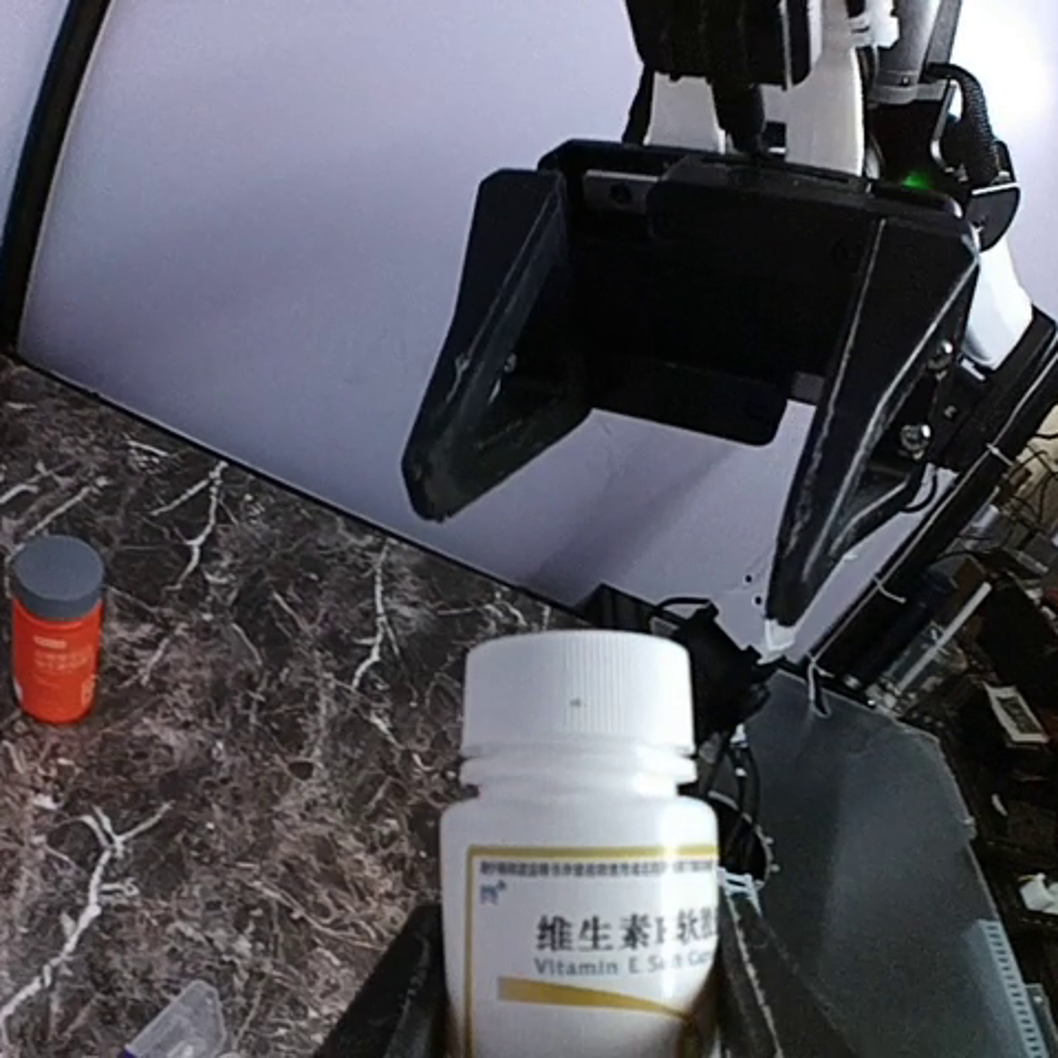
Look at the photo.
What is the longest dimension of the round white cap located at (547,684) (cm)? Just the number.

2.7

I need to know which of the round white cap located at (547,684) and the grey cap located at (58,571) is farther from the camera.

grey cap

